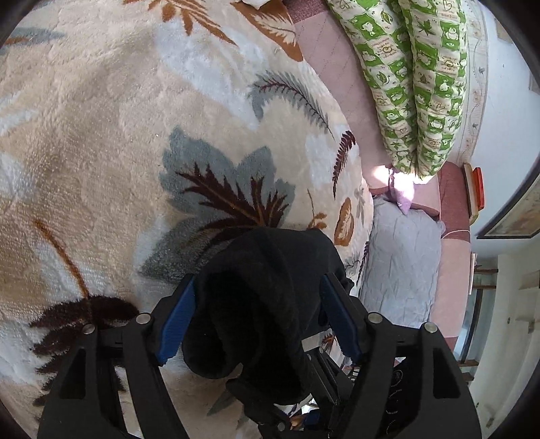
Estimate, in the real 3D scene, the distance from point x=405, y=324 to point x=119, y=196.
86.0 cm
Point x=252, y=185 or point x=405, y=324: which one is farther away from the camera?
point x=405, y=324
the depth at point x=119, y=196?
8.2 cm
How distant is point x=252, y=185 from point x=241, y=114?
6.0 cm
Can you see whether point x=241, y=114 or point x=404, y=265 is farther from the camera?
point x=404, y=265
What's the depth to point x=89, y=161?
6.7 cm
